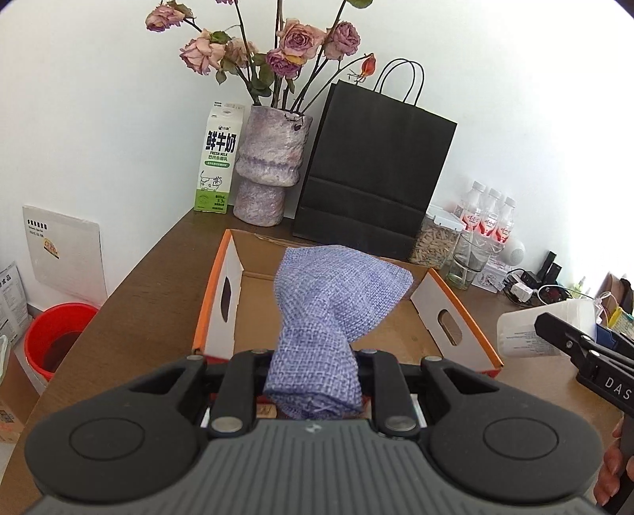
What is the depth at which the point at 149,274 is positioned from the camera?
1.220 feet

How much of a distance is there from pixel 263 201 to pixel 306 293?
48.6 cm

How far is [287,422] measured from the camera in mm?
61

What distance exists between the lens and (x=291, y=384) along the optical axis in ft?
0.295

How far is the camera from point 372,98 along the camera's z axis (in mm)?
493

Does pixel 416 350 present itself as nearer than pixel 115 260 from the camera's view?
Yes

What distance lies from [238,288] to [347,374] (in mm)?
312

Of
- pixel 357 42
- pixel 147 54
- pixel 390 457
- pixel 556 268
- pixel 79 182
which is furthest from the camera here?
pixel 556 268

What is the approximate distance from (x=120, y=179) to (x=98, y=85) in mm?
283

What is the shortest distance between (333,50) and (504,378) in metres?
0.587

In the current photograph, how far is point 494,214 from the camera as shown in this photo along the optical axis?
0.657m

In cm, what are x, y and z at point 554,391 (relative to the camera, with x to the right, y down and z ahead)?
(42.0, 22.2, 35.4)

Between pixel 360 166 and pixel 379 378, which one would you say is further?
pixel 360 166

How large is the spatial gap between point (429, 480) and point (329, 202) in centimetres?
55.9

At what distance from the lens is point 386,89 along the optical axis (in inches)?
21.47

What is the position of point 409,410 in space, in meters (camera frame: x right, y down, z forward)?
(0.023, 0.036, 0.064)

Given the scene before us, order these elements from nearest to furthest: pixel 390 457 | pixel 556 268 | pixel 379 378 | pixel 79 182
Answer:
1. pixel 390 457
2. pixel 379 378
3. pixel 79 182
4. pixel 556 268

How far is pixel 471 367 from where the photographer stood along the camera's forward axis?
0.317m

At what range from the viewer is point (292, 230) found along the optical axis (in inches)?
23.70

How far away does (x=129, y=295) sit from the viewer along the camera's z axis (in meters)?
0.325

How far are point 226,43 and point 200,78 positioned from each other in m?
0.195

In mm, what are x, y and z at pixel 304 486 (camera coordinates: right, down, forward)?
(-2, 39, 41)

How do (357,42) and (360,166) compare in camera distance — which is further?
(360,166)
